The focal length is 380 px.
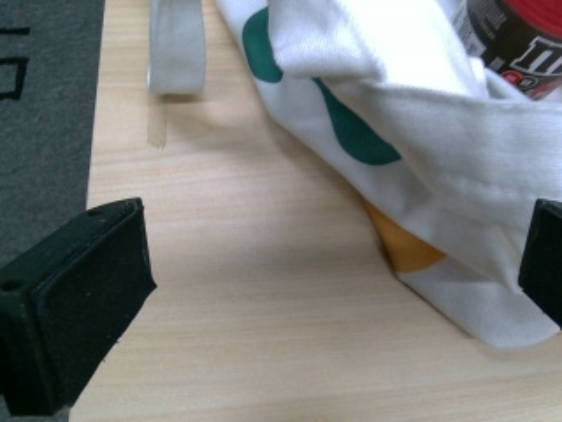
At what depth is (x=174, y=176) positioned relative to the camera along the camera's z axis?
19.2 cm

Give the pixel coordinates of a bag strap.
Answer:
(176, 44)

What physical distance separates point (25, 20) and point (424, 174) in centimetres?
123.2

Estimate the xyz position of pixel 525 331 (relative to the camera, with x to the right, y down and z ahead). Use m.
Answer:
(0.103, 0.051, 0.152)

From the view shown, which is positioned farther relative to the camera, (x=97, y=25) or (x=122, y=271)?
(x=97, y=25)

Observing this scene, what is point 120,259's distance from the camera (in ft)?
0.267

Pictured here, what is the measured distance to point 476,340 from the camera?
16.6 cm

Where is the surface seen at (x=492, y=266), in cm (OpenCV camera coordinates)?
(7.8, 2.0, 13.4)

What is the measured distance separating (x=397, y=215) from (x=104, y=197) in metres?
0.138

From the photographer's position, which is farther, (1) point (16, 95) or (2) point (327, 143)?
(1) point (16, 95)

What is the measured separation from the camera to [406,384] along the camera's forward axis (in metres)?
0.162

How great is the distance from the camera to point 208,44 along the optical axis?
21.6 cm

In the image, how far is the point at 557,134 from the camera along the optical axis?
9.0 cm

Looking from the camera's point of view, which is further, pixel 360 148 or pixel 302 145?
pixel 302 145

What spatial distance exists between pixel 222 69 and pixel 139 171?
71 mm

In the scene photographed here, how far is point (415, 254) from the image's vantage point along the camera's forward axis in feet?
0.536

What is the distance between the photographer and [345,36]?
0.321 ft

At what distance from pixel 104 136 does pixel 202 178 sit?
5.6cm
